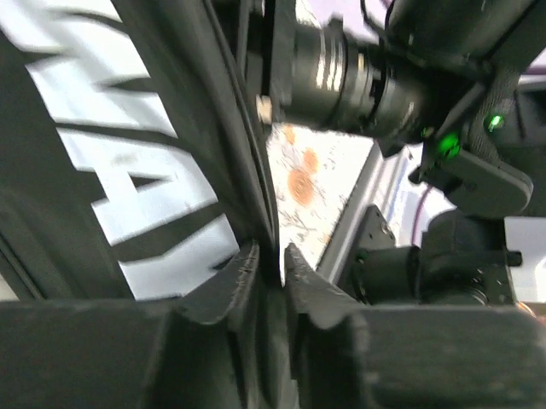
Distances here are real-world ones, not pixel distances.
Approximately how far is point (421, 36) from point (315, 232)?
0.212 m

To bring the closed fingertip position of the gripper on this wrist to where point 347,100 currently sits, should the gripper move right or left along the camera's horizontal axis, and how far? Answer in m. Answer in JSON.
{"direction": "right", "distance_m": 0.041}

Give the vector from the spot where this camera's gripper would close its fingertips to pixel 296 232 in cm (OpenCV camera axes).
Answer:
(2.3, 0.4, 16.8)

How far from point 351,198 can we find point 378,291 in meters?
0.121

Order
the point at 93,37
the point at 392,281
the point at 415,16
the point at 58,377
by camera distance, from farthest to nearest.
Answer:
1. the point at 392,281
2. the point at 415,16
3. the point at 93,37
4. the point at 58,377

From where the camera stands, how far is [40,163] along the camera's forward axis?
13.3cm

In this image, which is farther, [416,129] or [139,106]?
[416,129]

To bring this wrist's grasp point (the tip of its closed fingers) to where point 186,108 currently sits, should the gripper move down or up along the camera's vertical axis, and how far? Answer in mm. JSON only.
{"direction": "up", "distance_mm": 60}

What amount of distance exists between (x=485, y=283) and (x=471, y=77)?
0.551 ft

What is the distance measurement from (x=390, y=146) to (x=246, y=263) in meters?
0.145

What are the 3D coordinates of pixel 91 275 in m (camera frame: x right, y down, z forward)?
(-0.078, 0.029, 0.141)

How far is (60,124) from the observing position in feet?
0.443

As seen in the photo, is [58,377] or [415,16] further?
[415,16]

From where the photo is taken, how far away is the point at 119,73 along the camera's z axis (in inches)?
5.22

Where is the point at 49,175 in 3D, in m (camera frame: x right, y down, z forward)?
(-0.092, -0.013, 0.134)

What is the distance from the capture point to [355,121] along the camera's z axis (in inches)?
7.38

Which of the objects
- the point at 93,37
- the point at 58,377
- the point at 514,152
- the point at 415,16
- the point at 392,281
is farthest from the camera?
the point at 392,281

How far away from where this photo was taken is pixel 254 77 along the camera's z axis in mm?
147

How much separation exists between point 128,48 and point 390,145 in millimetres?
158

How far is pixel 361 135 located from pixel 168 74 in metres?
0.117

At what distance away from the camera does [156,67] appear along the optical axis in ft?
0.438

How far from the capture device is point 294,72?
16.4 centimetres

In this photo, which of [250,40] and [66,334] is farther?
[250,40]

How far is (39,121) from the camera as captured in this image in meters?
0.132

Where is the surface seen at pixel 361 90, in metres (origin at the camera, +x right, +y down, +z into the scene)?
(0.046, -0.062, 0.176)

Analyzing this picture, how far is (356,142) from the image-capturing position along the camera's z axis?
45.0 cm

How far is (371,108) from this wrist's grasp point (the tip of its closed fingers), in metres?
0.099
